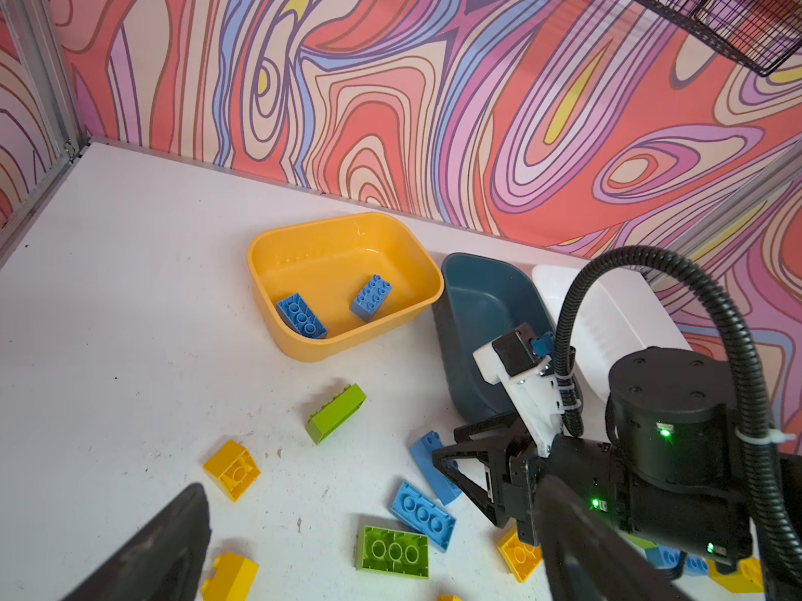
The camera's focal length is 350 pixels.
**Question:** After mirroring the image left-to-right, would the yellow lego at pixel 225,589 sit to the right or left of the blue brick at pixel 377,289?
**Answer:** Right

**Question:** If the blue lego at pixel 415,509 started tipping sideways toward the yellow lego at pixel 225,589, which side of the blue lego at pixel 415,509, right or left as the camera sees it, would need a brace?
**Answer:** Left

**Question:** Is `depth(the blue brick at pixel 377,289) - depth(the yellow lego at pixel 225,589)` negative or positive?
**Answer:** Positive

**Question:** If the camera's view of one object were obstructed by the other after lining them up, which would be getting obstructed, the blue brick at pixel 377,289 or the green brick at pixel 391,550?
**Answer:** The blue brick

